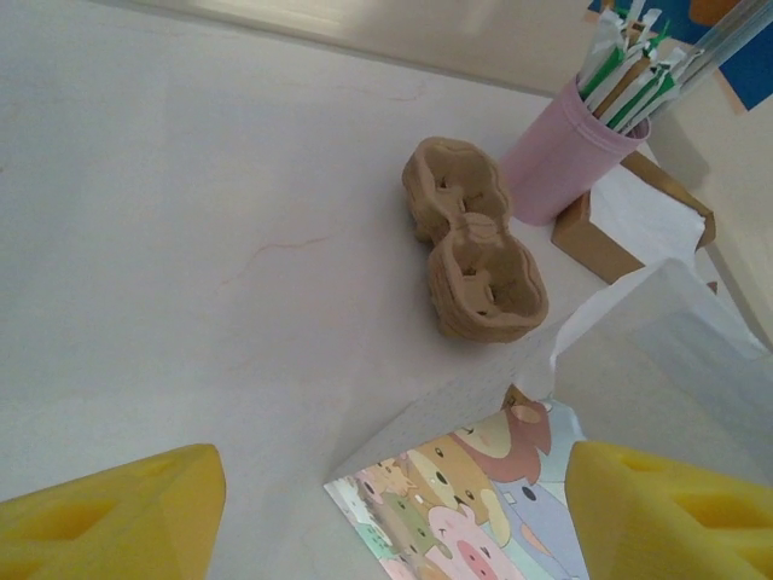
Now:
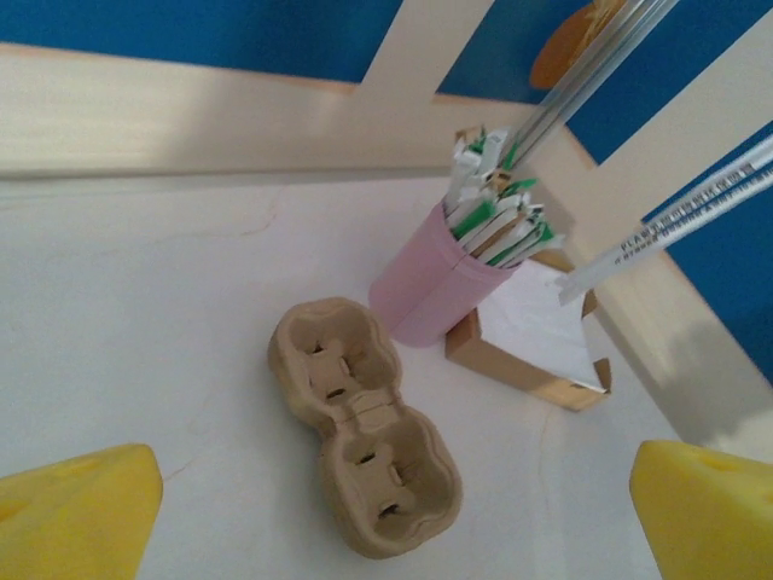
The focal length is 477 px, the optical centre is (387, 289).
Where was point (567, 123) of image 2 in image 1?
[720, 68]
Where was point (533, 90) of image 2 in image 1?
[692, 24]
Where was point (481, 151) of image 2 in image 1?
[625, 17]
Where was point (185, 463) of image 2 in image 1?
[324, 236]
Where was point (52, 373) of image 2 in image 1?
[243, 149]
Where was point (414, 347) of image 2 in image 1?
[524, 222]
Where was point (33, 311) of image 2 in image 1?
[236, 106]
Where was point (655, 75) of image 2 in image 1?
out of view
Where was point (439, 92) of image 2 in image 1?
[590, 8]
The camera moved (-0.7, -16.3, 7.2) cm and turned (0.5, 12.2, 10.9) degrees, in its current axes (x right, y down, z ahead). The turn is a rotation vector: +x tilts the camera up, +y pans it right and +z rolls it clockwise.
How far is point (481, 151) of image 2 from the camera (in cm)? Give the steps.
Match in image 1: (625, 17)
Lens distortion: small
With the camera's turn undone = (625, 17) rotated by (-0.5, -12.2, -10.9) degrees = (459, 12)
Parallax in y = 12 - 151 = -139 px
Pixels from centre = 12 - 289 = -277 px
Depth = (focal length · move down - pixels from centre · move ahead) / parallax = (477 · (-16.3) - (-277) · 7.2) / (-139) = (-7775.1 - (-1994.4)) / (-139) = -5780.7 / (-139) = 41.6 cm
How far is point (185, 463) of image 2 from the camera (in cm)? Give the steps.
Match in image 1: (324, 236)
Lens distortion: small
With the camera's turn undone = (324, 236) rotated by (-0.5, -12.2, -10.9) degrees = (207, 261)
Parallax in y = 261 - 463 = -202 px
Pixels from centre = 261 - 289 = -28 px
Depth = (focal length · move down - pixels from centre · move ahead) / parallax = (477 · (-16.3) - (-28) · 7.2) / (-202) = (-7775.1 - (-201.6)) / (-202) = -7573.5 / (-202) = 37.5 cm
